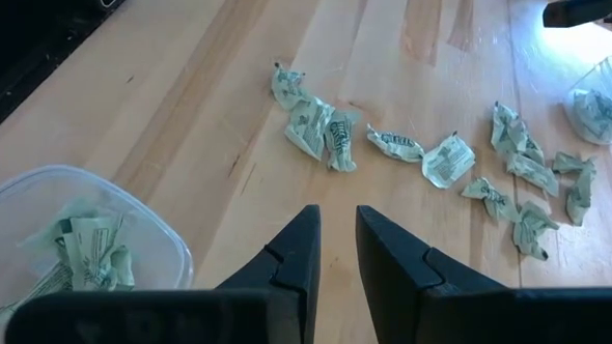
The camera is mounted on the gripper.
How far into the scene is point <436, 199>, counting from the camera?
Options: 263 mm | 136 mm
263 mm
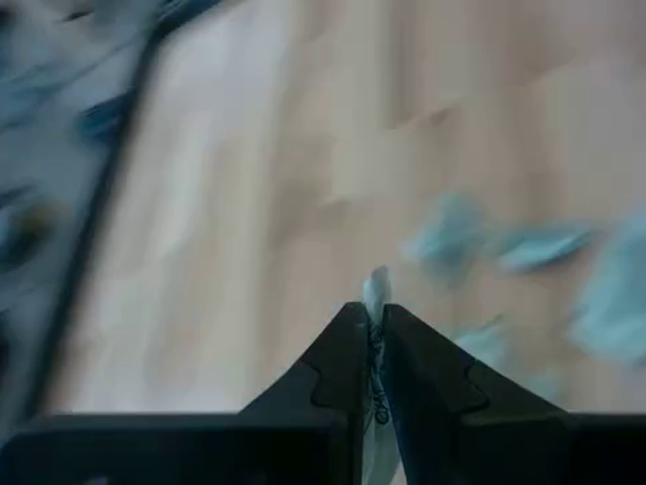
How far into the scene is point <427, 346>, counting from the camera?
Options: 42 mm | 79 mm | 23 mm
79 mm
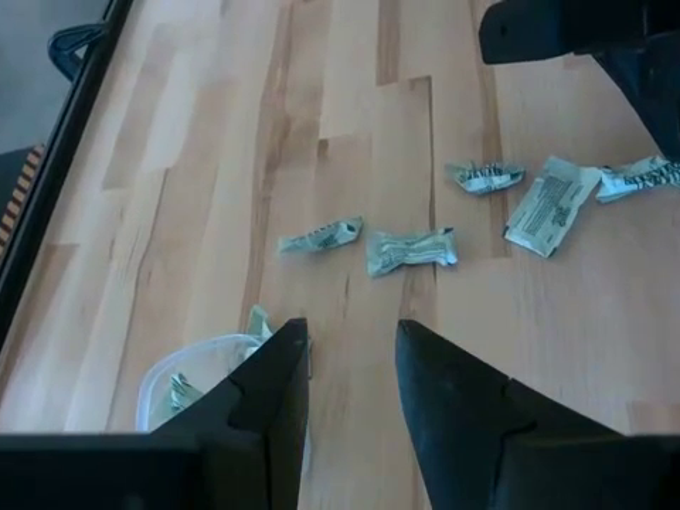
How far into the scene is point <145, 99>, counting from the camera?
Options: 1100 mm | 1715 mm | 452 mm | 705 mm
452 mm
